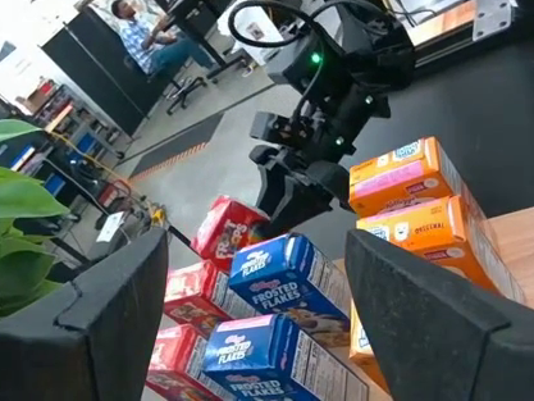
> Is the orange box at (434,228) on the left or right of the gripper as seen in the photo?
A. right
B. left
A.
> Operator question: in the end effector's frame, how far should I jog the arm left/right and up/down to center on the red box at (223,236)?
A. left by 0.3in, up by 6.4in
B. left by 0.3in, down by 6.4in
B.
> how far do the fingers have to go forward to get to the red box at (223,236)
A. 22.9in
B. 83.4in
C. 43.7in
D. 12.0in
D.
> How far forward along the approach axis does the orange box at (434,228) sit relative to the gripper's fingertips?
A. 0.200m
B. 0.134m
B.
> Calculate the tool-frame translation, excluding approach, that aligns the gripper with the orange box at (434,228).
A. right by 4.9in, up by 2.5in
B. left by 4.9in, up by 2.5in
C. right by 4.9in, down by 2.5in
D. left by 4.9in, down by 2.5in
C.
